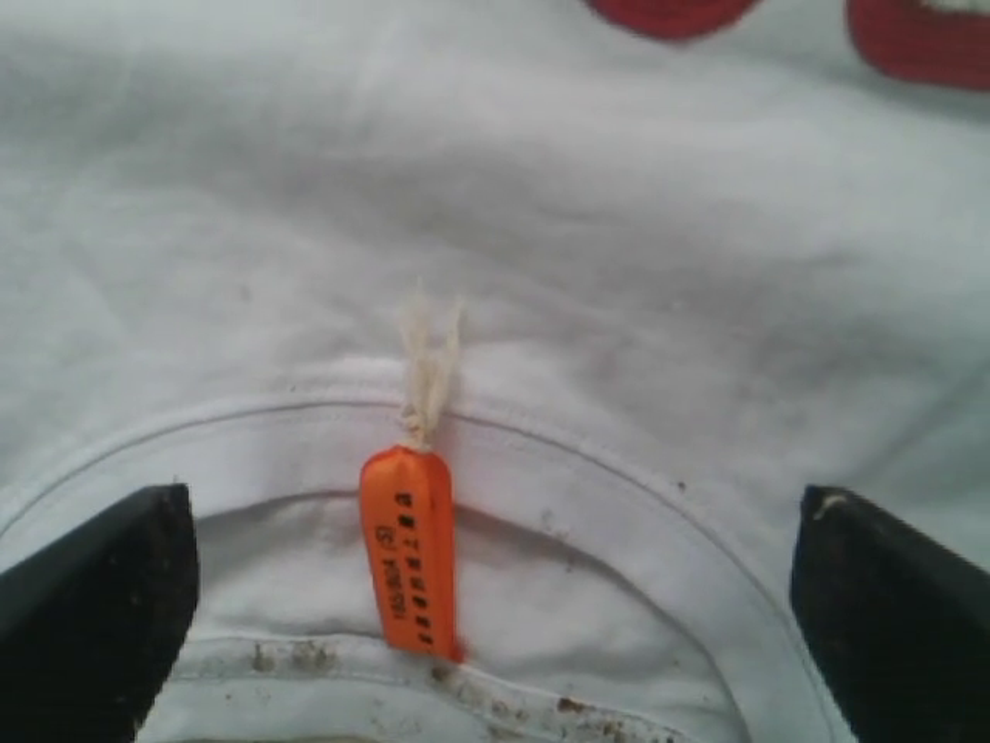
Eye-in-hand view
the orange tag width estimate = 0.015 meters
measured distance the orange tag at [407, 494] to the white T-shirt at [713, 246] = 0.069 meters
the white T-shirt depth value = 0.136 meters
